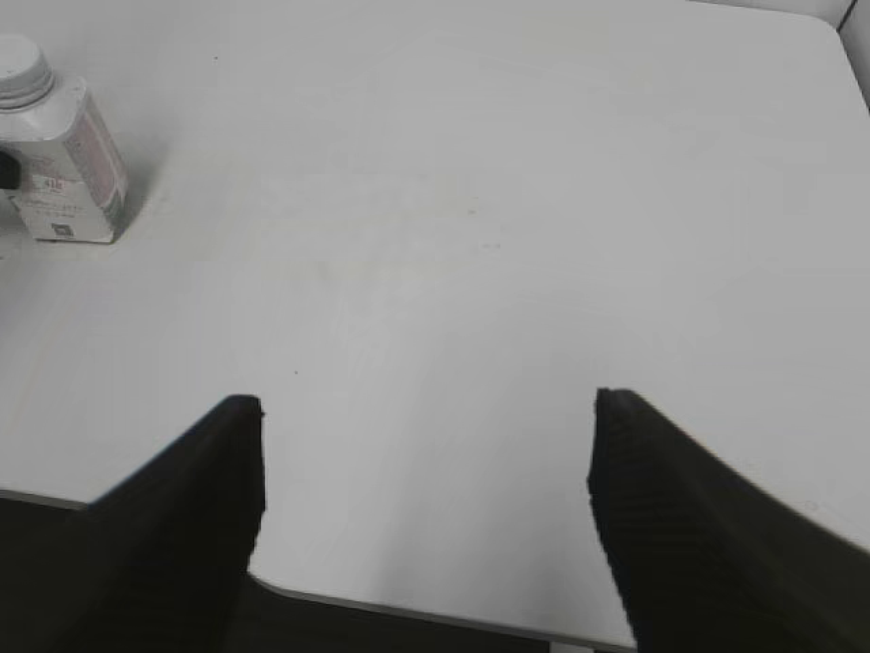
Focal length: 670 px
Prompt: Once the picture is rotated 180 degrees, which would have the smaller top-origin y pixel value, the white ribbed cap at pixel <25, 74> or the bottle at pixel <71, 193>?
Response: the bottle

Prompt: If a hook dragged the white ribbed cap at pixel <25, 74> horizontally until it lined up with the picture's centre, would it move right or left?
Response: right

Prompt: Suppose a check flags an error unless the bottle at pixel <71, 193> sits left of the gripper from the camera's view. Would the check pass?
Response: yes

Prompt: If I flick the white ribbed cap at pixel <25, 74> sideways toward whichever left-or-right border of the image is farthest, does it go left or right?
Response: right

